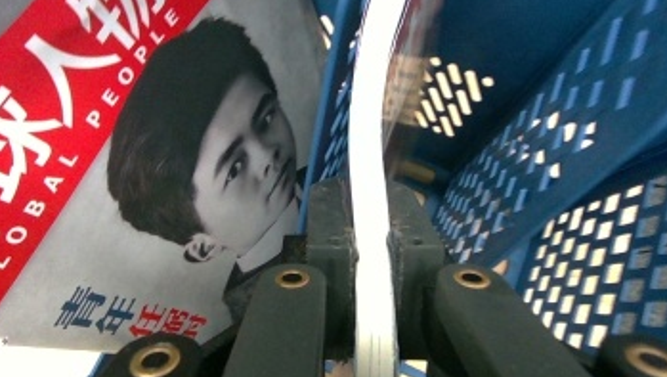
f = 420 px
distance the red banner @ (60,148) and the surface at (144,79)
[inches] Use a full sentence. The distance of the red banner @ (60,148) from the surface at (144,79) is about 1.6 in.
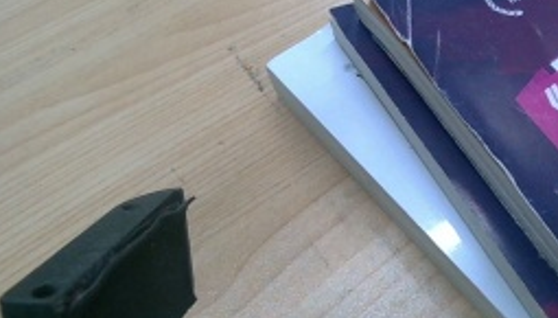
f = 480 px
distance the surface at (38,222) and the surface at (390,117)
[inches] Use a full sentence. The distance of the surface at (38,222) from the surface at (390,117) is about 4.9 in.
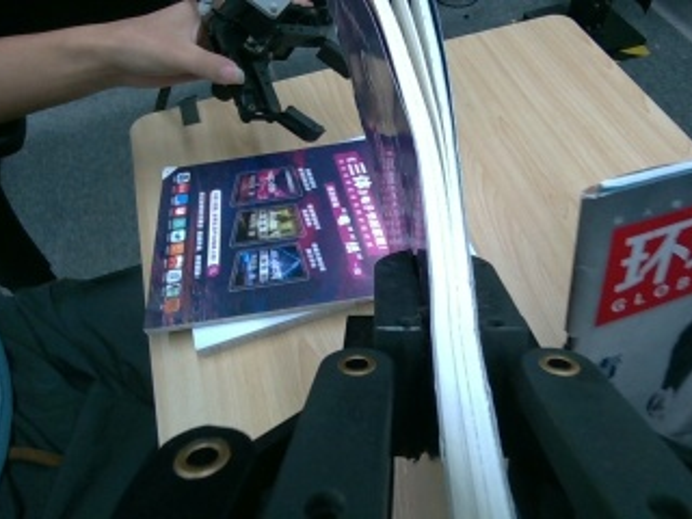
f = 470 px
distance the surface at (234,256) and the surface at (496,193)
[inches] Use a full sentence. The distance of the surface at (234,256) from the surface at (496,193) is about 10.5 in.
